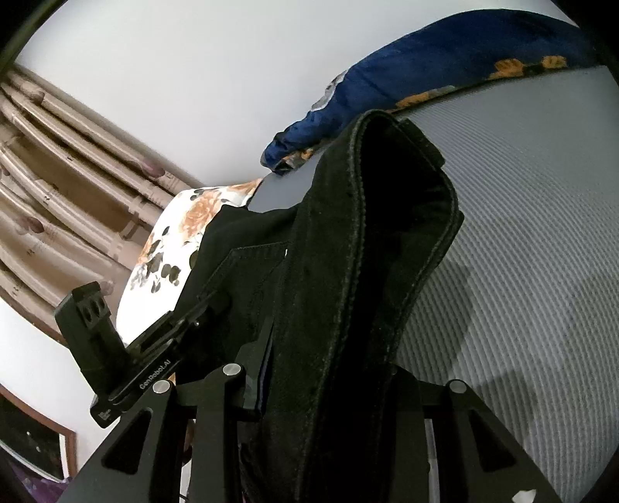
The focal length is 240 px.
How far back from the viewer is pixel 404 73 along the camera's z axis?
0.889 feet

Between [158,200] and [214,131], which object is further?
[158,200]

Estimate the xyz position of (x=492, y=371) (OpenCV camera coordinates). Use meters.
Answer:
(0.129, 0.078, 0.115)

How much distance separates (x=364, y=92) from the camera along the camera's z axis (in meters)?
0.329

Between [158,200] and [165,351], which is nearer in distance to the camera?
[165,351]

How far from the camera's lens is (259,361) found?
0.084 m

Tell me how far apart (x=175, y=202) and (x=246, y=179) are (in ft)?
0.957

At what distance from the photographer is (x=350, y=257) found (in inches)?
2.51

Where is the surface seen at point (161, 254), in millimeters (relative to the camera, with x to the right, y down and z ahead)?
(-464, -22, 648)

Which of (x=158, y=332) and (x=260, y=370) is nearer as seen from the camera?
(x=260, y=370)

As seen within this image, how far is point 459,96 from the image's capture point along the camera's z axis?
0.250m

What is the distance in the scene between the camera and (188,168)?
90.8cm

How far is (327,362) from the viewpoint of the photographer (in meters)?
0.061

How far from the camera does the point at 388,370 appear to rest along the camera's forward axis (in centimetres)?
7.0

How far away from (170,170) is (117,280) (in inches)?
21.50

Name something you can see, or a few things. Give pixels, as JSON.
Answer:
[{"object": "waistband", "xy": [371, 217]}]

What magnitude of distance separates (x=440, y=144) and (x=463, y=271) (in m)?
0.183

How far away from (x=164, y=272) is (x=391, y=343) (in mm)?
702
